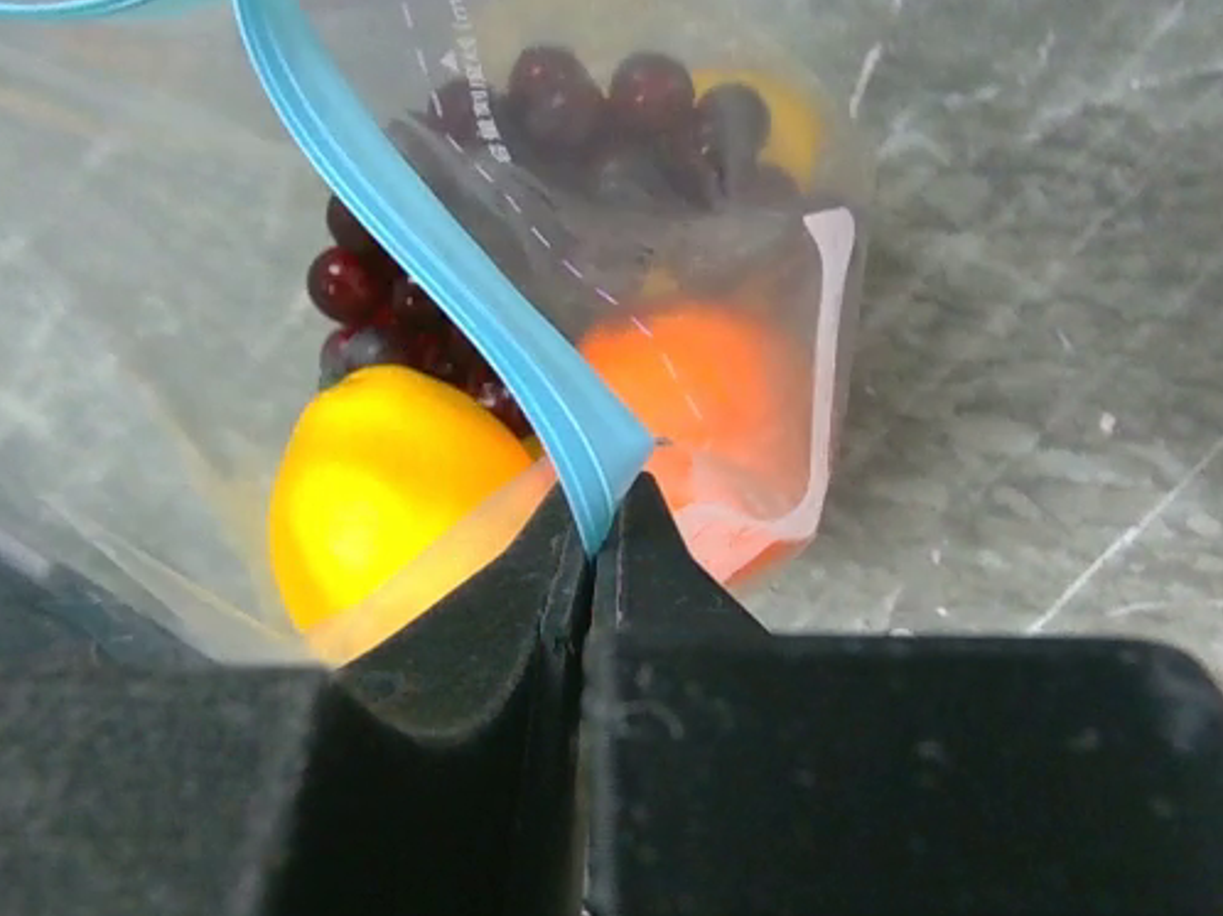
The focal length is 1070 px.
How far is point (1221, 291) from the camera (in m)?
0.328
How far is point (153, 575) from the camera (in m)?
0.451
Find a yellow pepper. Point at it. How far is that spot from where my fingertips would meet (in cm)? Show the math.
Where the fingertips would meet: at (611, 492), depth ≈ 14.9 cm
Yellow pepper: at (399, 460), depth ≈ 22.3 cm
Forward = object depth − fingertip depth = 22.3 − 14.9 = 7.4 cm
Right of the fingertips ≈ -4.7 cm
Down from the fingertips ≈ 0.3 cm
Total distance = √(forward² + right² + down²) = √(7.4² + (-4.7)² + 0.3²) = 8.8 cm
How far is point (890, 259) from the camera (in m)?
0.361
